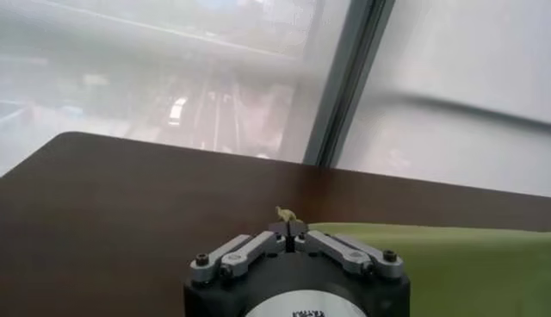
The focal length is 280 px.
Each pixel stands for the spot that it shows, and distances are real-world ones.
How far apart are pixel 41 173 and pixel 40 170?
11mm

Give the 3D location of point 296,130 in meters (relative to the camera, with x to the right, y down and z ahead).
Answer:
(0.049, -0.073, 0.710)

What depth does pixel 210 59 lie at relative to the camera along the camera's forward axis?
1.959 feet

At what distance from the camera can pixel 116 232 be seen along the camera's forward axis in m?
0.330

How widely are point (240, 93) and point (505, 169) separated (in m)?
0.832

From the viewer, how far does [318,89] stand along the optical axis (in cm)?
67.2

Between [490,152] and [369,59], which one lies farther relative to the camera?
[490,152]

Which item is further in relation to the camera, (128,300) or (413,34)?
(413,34)

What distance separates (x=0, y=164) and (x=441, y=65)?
104.0 cm

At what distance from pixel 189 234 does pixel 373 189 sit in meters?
0.345

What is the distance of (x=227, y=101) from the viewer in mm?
645

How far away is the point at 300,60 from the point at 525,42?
0.553 m

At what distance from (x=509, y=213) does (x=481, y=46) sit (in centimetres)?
39.4

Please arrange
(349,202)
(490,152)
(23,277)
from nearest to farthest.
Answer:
1. (23,277)
2. (349,202)
3. (490,152)

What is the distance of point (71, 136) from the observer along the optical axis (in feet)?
1.580

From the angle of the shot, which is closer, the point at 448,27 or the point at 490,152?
the point at 448,27

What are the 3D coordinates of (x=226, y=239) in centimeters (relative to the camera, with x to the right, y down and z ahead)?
(-6.3, 10.0, 35.5)

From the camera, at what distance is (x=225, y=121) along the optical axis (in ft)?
2.186

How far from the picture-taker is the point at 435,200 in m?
0.546

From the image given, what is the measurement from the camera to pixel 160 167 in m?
0.457

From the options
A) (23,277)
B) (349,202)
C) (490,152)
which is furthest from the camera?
(490,152)

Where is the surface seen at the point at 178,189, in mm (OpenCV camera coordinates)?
(-146, 44, 420)

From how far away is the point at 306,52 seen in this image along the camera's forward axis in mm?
625
